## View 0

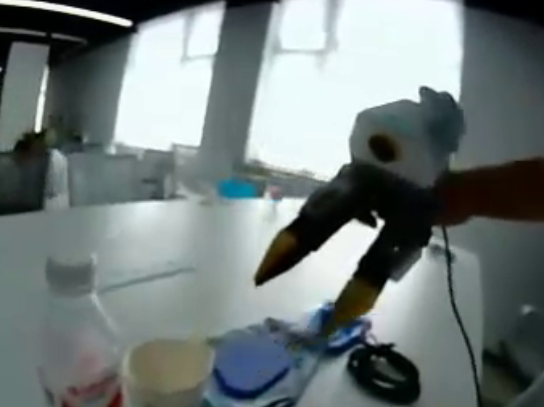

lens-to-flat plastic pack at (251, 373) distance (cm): 35
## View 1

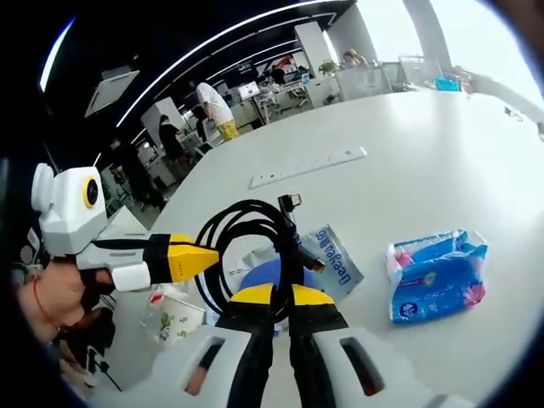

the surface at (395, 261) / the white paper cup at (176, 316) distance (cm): 28
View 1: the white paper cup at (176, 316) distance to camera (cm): 18
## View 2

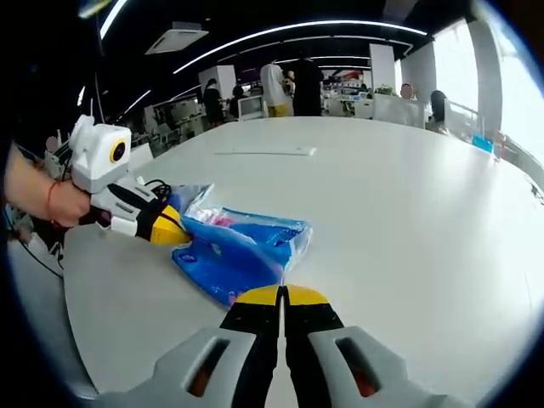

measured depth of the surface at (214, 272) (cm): 16
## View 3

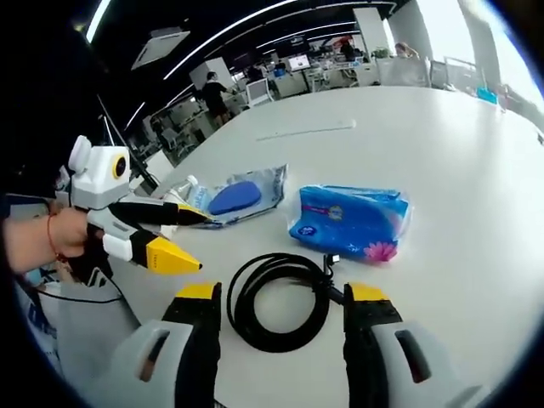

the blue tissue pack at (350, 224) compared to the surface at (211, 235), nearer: blue tissue pack at (350, 224)
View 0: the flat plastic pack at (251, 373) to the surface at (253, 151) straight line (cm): 287
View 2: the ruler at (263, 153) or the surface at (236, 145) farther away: surface at (236, 145)
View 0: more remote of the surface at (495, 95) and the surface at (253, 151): surface at (253, 151)
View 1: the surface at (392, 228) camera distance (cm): 22
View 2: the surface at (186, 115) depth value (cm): 442
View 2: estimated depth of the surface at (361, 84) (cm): 414
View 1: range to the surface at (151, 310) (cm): 19
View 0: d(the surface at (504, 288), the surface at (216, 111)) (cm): 293
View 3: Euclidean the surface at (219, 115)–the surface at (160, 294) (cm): 369
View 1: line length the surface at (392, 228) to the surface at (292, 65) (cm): 599
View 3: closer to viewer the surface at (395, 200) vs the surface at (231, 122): surface at (395, 200)
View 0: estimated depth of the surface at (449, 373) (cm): 43
